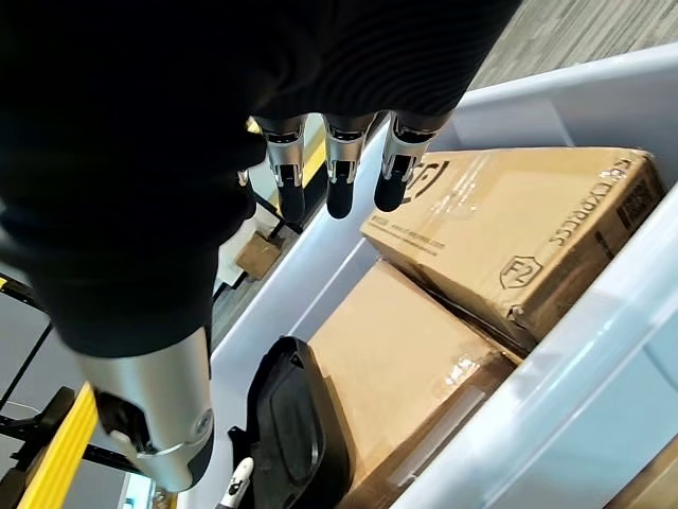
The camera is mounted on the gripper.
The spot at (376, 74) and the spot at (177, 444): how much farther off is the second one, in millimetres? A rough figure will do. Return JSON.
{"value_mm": 23}

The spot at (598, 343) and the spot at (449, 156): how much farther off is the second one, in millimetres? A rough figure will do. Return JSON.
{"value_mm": 169}

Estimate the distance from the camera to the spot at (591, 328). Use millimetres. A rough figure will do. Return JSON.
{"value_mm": 116}

